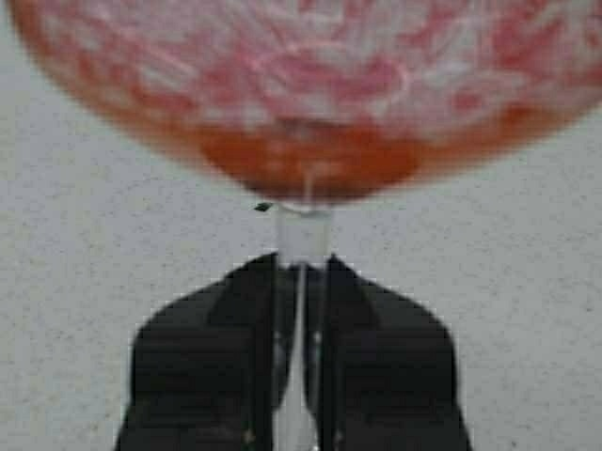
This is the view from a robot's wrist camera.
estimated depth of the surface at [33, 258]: 266 mm
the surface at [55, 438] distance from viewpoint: 253 mm
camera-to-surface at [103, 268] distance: 275 mm
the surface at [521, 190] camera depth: 308 mm
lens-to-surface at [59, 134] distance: 348 mm
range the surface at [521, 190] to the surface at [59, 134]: 250 mm
